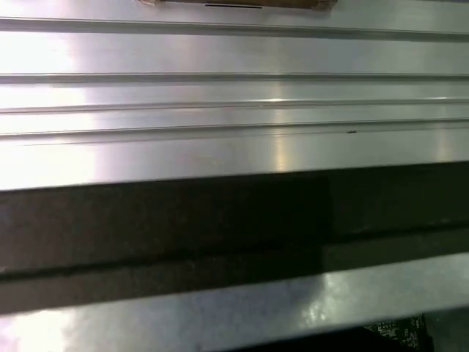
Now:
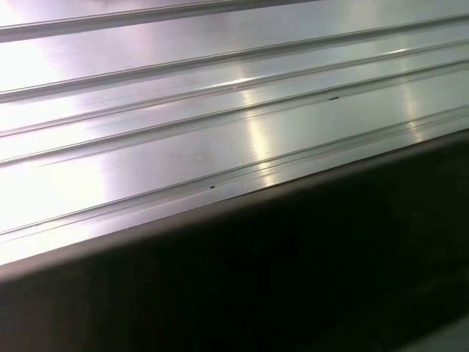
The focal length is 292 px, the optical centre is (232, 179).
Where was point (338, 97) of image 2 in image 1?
[355, 132]
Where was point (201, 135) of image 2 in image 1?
[221, 143]
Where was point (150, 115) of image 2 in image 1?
[179, 116]
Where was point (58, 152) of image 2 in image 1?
[92, 134]
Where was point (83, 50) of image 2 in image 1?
[132, 50]
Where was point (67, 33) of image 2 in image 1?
[122, 33]
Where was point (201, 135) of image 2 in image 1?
[221, 142]
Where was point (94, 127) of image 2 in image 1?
[127, 118]
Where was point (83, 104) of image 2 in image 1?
[123, 96]
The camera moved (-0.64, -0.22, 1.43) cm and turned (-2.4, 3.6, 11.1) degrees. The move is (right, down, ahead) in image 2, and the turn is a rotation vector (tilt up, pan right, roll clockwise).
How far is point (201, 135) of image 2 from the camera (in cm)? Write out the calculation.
Match in image 1: (221, 143)
Lens distortion: small
With the camera's turn undone = (221, 143) rotated by (2.4, -3.6, -11.1) degrees = (195, 135)
Shift in x = 195 - 201 = -6 px, too small to triangulate
Estimated depth ≈ 20.4 cm
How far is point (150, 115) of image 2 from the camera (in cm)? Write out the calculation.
Match in image 1: (179, 116)
Lens distortion: small
With the camera's turn undone = (179, 116) rotated by (2.4, -3.6, -11.1) degrees = (147, 116)
Shift in x = 147 - 150 = -3 px, too small to triangulate
Estimated depth ≈ 19.3 cm
